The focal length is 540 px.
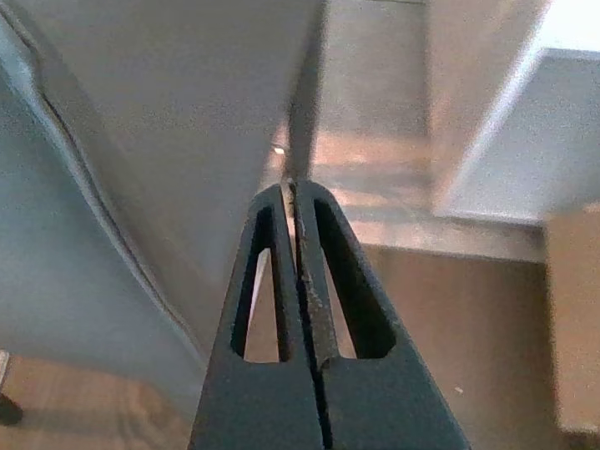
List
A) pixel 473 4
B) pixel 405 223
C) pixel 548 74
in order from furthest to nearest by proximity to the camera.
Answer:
pixel 405 223 > pixel 473 4 > pixel 548 74

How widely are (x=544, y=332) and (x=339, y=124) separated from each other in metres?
0.497

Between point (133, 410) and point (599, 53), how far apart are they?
2.387 feet

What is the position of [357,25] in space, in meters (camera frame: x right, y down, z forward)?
(0.123, -0.429, 1.165)

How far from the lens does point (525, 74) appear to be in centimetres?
55.6

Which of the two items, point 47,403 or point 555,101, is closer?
point 555,101

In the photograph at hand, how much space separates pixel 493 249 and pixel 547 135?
12.06 inches

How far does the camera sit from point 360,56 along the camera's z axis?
112.3 centimetres

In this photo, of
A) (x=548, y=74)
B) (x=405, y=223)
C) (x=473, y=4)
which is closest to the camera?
(x=548, y=74)

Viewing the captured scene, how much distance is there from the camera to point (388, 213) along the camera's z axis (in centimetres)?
94.9

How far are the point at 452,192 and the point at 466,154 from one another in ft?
0.263

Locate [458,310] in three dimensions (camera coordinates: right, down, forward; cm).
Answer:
(24.9, 13.4, 87.3)

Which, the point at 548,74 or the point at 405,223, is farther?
the point at 405,223

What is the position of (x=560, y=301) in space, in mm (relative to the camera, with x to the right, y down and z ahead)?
(334, 99, 722)

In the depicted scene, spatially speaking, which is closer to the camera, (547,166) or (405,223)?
(547,166)

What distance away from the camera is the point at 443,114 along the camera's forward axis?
85.0 cm

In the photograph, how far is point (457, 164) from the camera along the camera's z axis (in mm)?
718

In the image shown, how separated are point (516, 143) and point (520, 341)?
34.0cm

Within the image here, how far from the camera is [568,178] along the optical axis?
28.54 inches

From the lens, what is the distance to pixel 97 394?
78.6 cm

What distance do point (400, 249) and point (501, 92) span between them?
0.381 m

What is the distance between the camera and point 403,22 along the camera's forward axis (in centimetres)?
117.2

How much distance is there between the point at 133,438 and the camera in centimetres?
76.0
